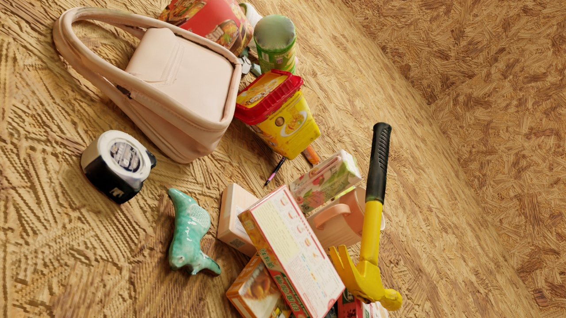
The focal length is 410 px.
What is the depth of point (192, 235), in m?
0.436
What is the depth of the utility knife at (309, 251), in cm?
64.3
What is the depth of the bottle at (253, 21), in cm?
88.6
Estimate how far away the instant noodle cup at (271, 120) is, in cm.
69.2
